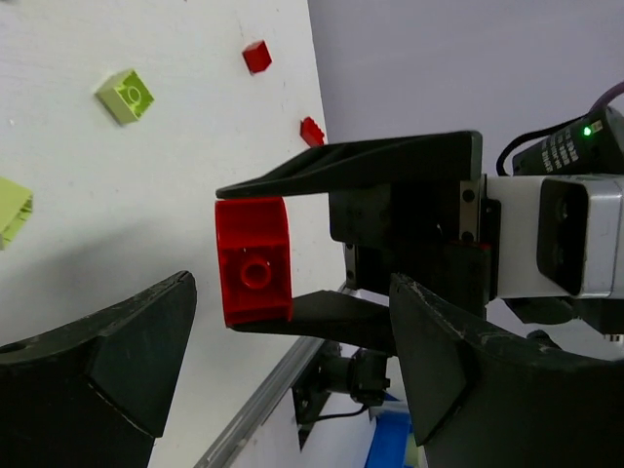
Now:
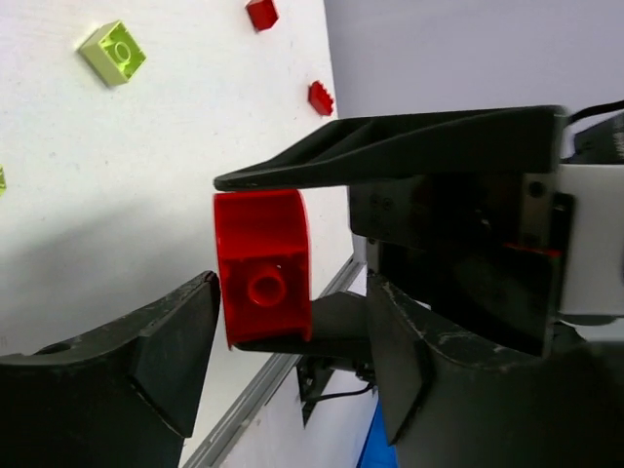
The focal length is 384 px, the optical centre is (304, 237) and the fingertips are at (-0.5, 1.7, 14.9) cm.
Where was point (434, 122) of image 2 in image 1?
[387, 144]
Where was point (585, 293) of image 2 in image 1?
[513, 280]
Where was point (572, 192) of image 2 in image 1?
[497, 198]
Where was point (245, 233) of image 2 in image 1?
[239, 229]
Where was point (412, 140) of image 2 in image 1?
[371, 158]
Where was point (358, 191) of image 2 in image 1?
[336, 204]
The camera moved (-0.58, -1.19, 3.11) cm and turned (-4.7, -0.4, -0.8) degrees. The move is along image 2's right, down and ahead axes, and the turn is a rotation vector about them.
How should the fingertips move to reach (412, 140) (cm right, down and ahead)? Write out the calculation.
Match in image 1: (371, 158)
Lens distortion: small
With the camera's turn undone = (371, 158) rotated by (4.7, 0.4, 0.8) degrees = (377, 125)
Shift in x = 377 - 412 = -35 px
Pixels from centre = 377 - 304 = 73 px
Depth = (focal length · move right - pixels from centre · move ahead) / shift = (384 · (-0.58) - 73 · 3.11) / (-35) = (-222.72 - 227.03) / (-35) = -449.75 / (-35) = 12.8 cm
Right of the camera = (x - centre x) · depth / focal length = (412 - 304) · 12.8 / 384 = 3.6 cm
Down from the camera = (y - centre y) · depth / focal length = (140 - 237) · 12.8 / 384 = -3.2 cm
From the fingertips = (right, down, depth) - fingertips = (3.6, -3.2, 12.8) - (-0.5, 1.7, 14.9) = (4.1, -4.9, -2.1) cm
Between the fingers? no
